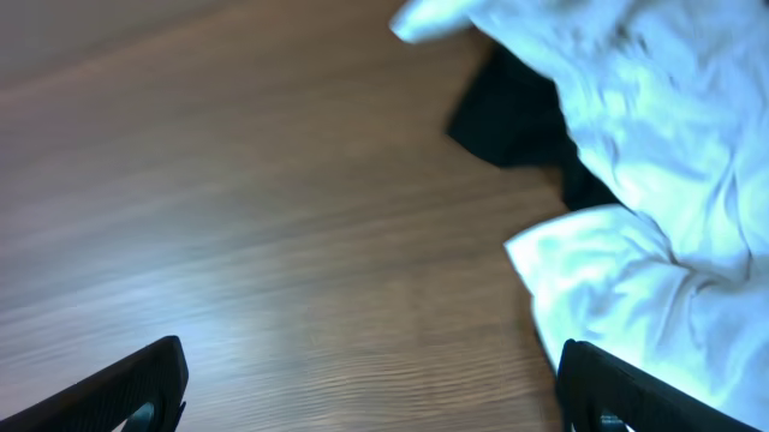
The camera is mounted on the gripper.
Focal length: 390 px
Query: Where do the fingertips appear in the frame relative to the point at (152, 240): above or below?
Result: below
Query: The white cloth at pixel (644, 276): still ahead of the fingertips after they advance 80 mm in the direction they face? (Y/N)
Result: Y
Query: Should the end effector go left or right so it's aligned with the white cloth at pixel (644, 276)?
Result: right
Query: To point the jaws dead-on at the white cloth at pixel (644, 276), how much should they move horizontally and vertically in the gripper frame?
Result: right: 166 mm; down: 66 mm
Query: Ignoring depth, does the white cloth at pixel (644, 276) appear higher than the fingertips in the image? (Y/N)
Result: Y
